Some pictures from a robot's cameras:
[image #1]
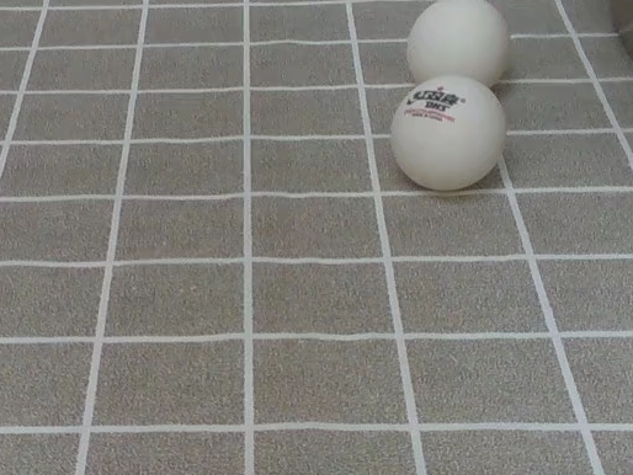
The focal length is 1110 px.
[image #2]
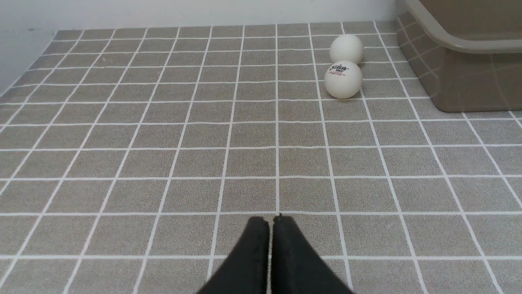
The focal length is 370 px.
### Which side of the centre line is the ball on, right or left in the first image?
right

